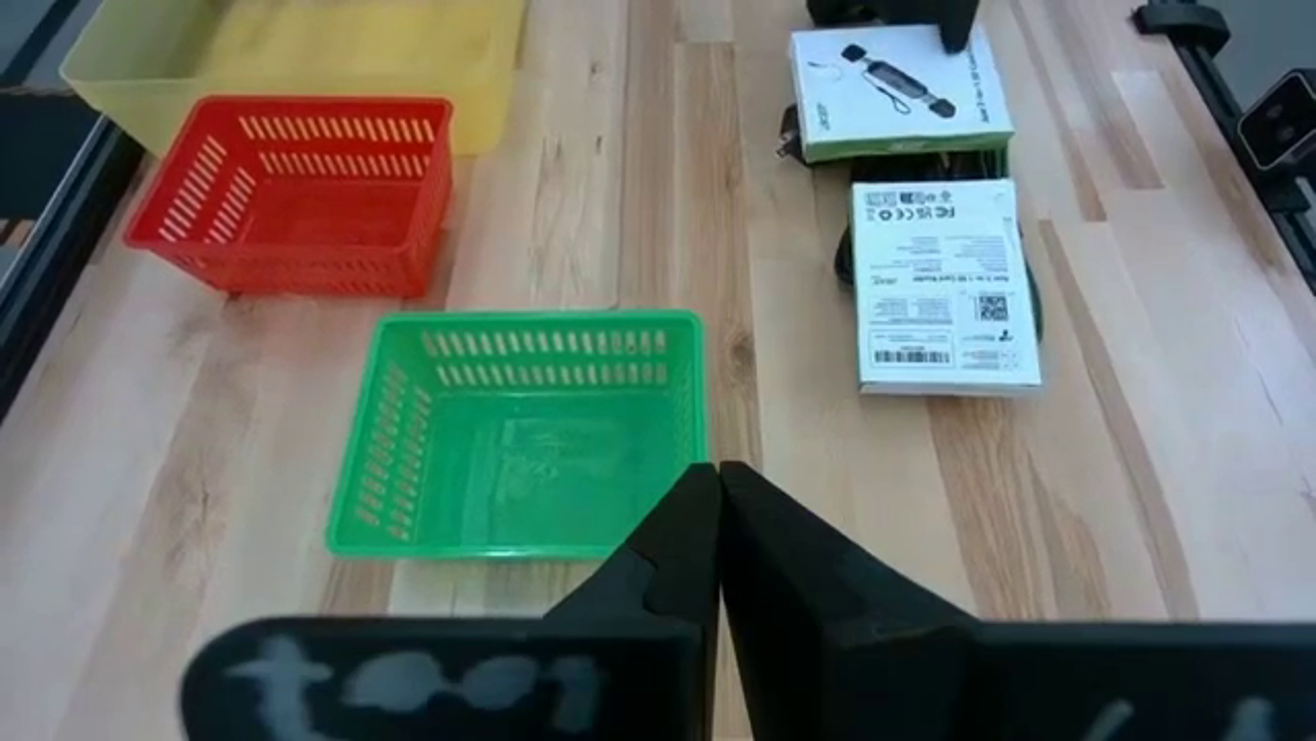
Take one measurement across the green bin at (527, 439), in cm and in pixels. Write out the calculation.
Real span ≈ 15.1 cm
Edges: (350, 435), (708, 435)
Span in the image = 708 − 350 = 358 px
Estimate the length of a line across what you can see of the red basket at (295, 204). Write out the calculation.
Real span ≈ 11.1 cm
Edges: (287, 291), (290, 98)
Span in the image = √((290 − 287)² + (291 − 98)²) = 193 px
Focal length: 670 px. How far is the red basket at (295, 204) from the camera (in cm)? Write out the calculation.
Distance = focal length × real span ÷ span in the image = 670 × 11.1 ÷ 193 = 38.5 cm
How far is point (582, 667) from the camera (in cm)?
3.5
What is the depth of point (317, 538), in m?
0.318
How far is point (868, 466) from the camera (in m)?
0.332
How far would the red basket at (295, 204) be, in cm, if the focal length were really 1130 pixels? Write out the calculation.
Distance = focal length × real span ÷ span in the image = 1130 × 11.1 ÷ 193 = 65.0 cm
